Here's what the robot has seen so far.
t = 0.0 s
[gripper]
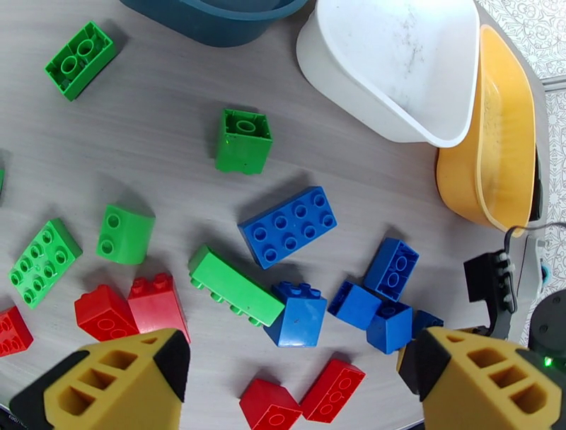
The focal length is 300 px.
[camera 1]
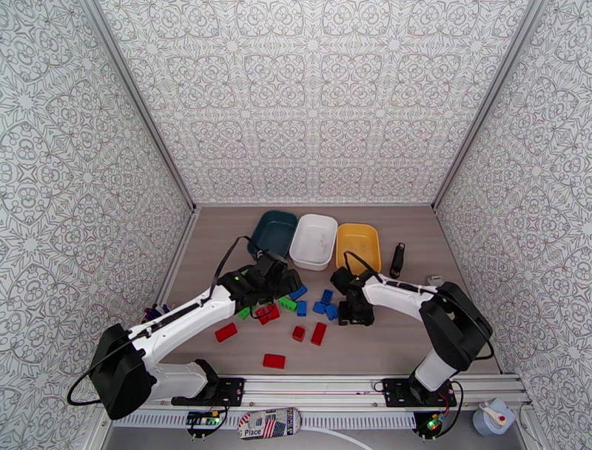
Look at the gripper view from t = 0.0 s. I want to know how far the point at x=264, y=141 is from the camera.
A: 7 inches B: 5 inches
A: 7 inches
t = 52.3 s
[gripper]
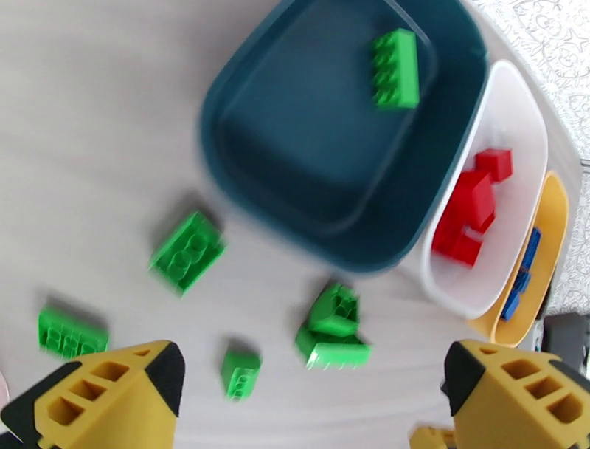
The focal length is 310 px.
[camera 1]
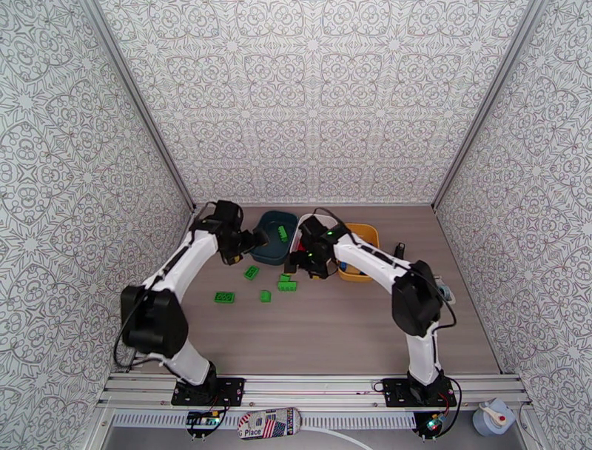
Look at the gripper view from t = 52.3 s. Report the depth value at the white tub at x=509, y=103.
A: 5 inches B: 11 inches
B: 11 inches
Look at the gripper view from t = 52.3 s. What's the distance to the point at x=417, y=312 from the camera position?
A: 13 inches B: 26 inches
A: 13 inches
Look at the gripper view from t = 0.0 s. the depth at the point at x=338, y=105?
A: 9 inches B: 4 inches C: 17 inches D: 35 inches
A: 9 inches
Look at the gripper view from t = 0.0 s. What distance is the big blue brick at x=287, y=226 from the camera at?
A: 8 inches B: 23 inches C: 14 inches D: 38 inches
A: 8 inches
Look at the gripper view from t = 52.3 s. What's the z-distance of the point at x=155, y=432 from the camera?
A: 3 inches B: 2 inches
A: 3 inches
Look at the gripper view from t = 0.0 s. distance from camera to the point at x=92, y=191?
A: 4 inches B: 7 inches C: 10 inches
B: 7 inches
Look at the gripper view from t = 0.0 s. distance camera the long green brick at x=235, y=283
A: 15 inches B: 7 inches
B: 7 inches
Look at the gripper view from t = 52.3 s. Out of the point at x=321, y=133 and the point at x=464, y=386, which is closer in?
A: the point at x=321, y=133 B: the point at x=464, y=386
B: the point at x=464, y=386
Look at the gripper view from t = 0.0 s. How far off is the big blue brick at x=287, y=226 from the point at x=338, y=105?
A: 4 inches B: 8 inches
A: 4 inches
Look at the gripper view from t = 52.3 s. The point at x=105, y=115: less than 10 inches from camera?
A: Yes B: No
A: Yes
